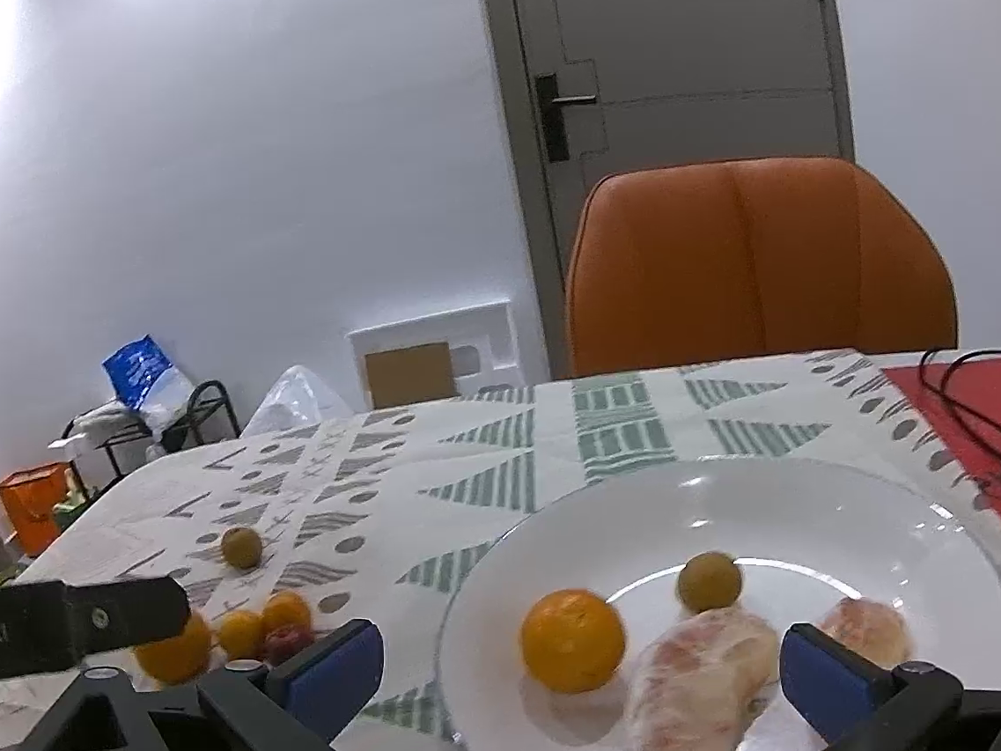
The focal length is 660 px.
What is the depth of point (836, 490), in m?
0.277
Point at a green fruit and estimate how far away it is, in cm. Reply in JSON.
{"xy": [713, 582], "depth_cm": 25.3}
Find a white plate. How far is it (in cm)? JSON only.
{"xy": [815, 534], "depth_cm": 27.4}
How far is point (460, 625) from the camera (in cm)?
23.6
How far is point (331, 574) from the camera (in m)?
0.332
